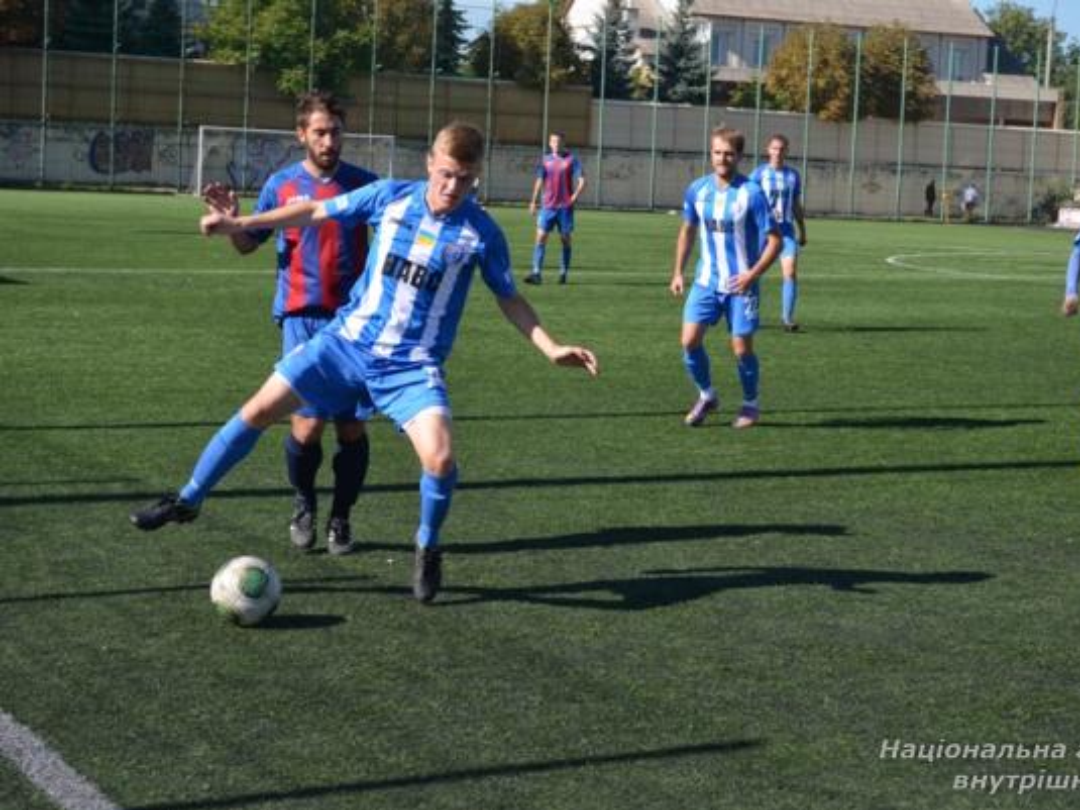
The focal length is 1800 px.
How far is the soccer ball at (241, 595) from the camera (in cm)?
673.0
